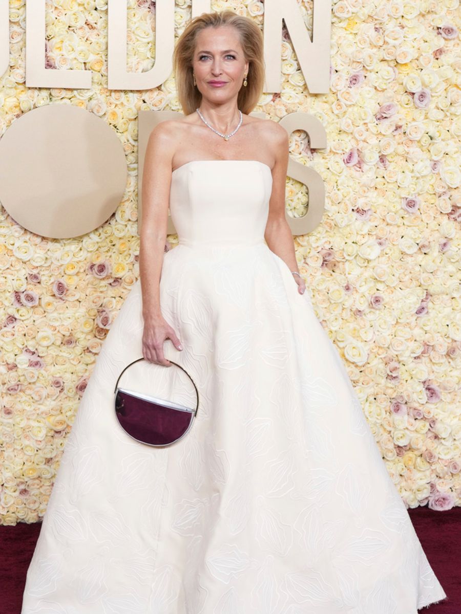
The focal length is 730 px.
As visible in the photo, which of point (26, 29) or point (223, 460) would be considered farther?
point (26, 29)

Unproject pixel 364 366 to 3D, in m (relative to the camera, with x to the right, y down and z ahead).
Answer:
(0.61, 0.27, 3.36)

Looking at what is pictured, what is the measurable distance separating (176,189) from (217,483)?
36.6 inches

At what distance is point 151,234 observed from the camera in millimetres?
2311

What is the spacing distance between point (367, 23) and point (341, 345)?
1429 millimetres

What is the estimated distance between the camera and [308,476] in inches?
87.0

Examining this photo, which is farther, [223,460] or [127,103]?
[127,103]

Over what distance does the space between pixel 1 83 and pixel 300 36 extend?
1274mm

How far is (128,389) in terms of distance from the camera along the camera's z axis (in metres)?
2.29

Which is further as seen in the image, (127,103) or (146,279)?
(127,103)

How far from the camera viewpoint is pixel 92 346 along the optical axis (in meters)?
3.21

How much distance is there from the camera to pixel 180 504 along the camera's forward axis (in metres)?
2.24

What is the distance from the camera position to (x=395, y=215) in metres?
3.31

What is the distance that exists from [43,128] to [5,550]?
5.62 feet

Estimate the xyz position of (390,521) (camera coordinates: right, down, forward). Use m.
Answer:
(0.50, 0.66, 2.27)

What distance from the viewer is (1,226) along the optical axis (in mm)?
3094

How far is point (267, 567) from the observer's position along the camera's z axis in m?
2.12

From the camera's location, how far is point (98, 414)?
2291mm

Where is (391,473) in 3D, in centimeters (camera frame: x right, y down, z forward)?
(74, 77, 340)

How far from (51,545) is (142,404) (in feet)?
1.69

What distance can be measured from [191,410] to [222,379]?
0.49 feet
